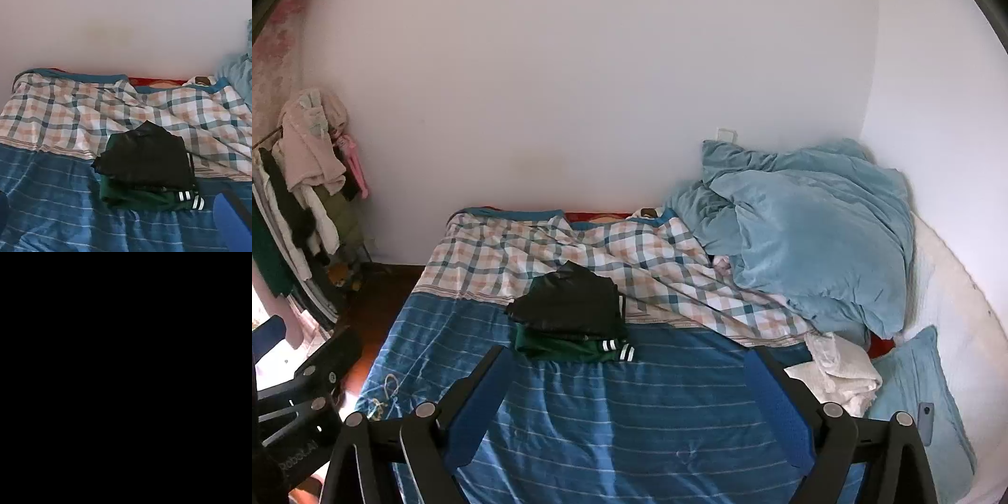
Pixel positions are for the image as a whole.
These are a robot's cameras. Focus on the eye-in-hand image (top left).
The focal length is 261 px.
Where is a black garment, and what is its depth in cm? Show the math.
Pixel: (150, 155)
Endpoints: (109, 141), (194, 179)
Size in the image = √((194 − 109)² + (179 − 141)²) = 93 px
Actual size ≈ 33.0 cm
Distance = focal length × actual size ÷ size in the image = 261 × 33.0 ÷ 93 = 92.6 cm
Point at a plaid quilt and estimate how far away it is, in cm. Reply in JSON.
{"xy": [65, 112], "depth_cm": 118.9}
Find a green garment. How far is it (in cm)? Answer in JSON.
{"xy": [141, 198], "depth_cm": 78.8}
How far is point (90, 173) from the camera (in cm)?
92.9
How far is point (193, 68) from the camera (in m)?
1.36
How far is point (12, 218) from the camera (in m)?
0.77
